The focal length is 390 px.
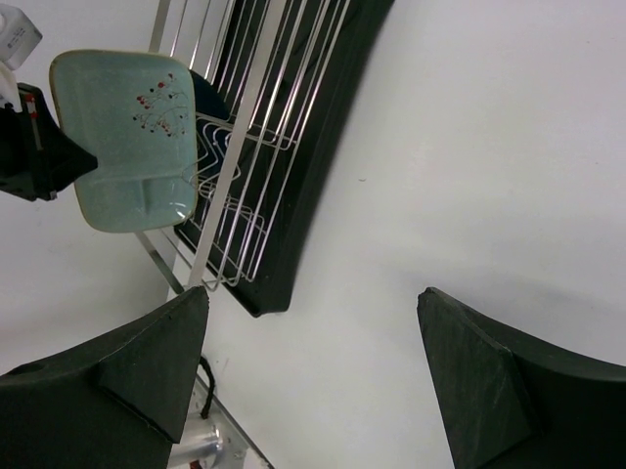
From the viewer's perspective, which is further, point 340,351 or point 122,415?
point 340,351

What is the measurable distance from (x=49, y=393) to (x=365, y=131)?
1.312 ft

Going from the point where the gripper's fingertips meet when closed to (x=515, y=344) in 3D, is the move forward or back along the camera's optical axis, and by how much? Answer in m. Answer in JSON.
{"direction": "back", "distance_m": 0.060}

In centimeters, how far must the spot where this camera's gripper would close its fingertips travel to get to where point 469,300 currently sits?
21.5

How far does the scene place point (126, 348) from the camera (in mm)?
87

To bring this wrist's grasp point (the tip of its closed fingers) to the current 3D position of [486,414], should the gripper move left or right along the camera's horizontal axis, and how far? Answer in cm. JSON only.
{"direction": "right", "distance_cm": 4.3}

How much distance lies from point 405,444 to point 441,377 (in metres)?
0.270

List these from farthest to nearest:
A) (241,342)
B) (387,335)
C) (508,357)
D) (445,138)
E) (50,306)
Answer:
(50,306) → (241,342) → (387,335) → (445,138) → (508,357)

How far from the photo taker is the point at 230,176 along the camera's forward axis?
0.334 meters

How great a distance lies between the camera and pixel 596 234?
26.1 centimetres

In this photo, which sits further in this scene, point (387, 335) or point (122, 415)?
point (387, 335)

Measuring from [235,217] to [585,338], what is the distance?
15.00 inches

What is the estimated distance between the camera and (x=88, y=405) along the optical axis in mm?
71

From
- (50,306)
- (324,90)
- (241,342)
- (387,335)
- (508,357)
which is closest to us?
(508,357)

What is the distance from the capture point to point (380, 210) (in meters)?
0.397

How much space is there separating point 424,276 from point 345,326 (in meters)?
0.110

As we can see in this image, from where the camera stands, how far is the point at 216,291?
2.038 ft

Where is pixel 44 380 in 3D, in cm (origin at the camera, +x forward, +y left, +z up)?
(6.4, 4.6, -2.4)

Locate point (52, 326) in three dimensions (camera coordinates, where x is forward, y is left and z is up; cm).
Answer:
(73.9, 52.0, -17.0)

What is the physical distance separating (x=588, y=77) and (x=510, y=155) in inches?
2.83

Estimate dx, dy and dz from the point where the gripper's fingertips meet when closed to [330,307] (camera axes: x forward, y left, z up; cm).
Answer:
(28.7, -1.4, -5.5)

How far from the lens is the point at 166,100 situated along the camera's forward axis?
1.379 ft

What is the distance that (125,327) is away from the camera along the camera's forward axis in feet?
0.336

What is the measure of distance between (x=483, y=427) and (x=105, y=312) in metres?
0.862

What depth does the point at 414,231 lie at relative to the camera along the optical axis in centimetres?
36.6

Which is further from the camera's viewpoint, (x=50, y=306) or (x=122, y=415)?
(x=50, y=306)

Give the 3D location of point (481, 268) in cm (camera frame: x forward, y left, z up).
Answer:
(31.5, -13.3, -2.4)
